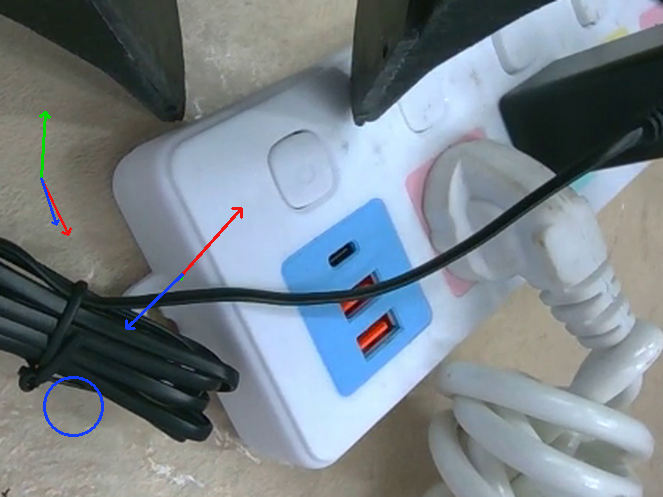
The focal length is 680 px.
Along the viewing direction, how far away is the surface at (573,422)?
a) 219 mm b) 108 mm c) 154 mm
c) 154 mm
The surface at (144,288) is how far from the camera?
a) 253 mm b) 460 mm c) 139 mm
c) 139 mm
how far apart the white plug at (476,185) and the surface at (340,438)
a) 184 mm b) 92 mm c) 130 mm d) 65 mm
d) 65 mm
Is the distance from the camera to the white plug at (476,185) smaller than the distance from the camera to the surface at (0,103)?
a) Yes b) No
b) No
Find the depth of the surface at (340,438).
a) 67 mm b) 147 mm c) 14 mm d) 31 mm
b) 147 mm
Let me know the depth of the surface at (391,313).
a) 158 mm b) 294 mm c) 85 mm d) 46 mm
a) 158 mm
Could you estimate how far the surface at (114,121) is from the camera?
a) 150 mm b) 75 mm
a) 150 mm
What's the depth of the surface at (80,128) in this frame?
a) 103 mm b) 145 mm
b) 145 mm
